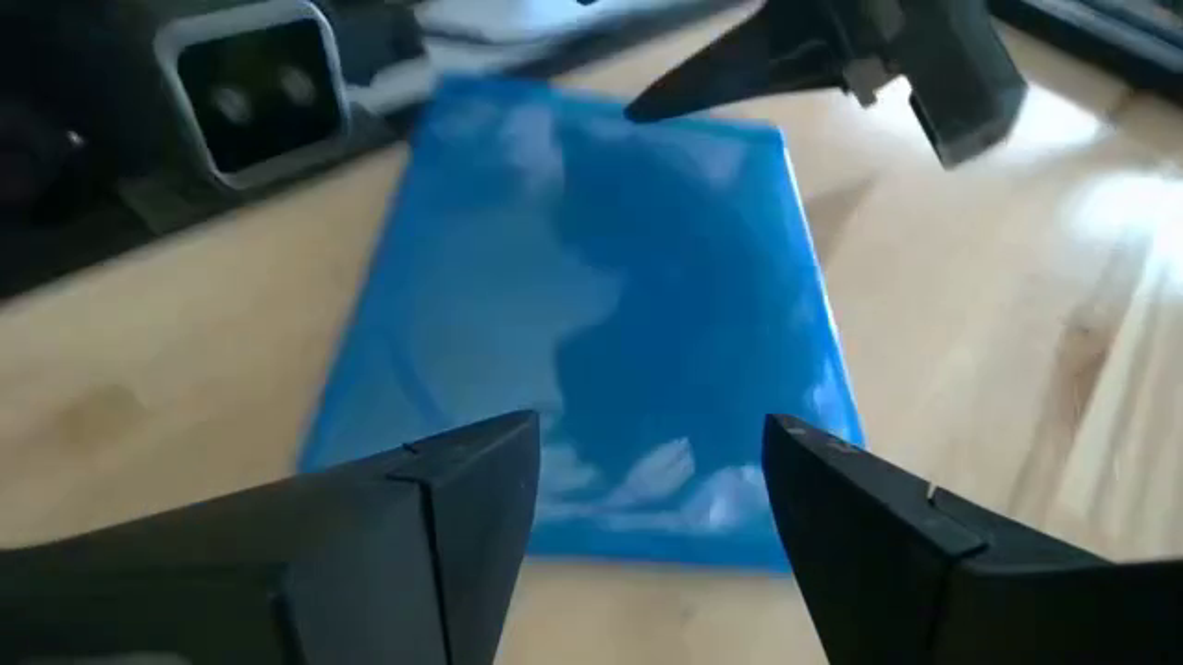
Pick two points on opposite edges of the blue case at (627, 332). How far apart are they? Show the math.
True span ≈ 14.9 cm
Edges: (380, 245), (857, 414)
Span in pixels = sqrt((857 - 380)^2 + (414 - 245)^2) = 506 px
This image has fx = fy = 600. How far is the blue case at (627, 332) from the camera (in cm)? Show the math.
Distance from the camera = focal length * true span / span in pixels = 600 * 14.9 / 506 = 17.7 cm
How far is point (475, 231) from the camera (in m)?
0.188
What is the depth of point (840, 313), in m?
0.200
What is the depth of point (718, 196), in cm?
21.9
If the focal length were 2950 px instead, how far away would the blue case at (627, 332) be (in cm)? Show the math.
Distance from the camera = focal length * true span / span in pixels = 2950 * 14.9 / 506 = 86.9 cm
